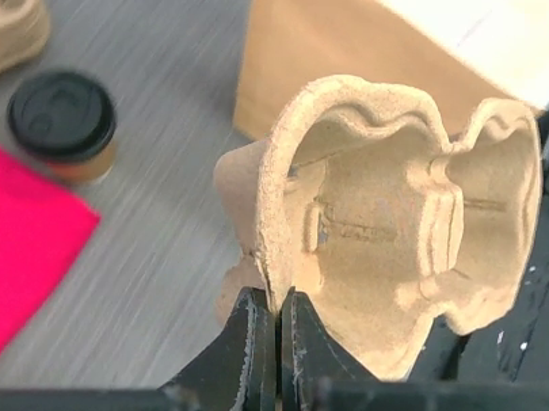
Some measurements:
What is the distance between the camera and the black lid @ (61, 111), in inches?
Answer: It's 17.3 in away.
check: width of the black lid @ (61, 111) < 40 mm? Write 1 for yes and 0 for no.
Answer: 0
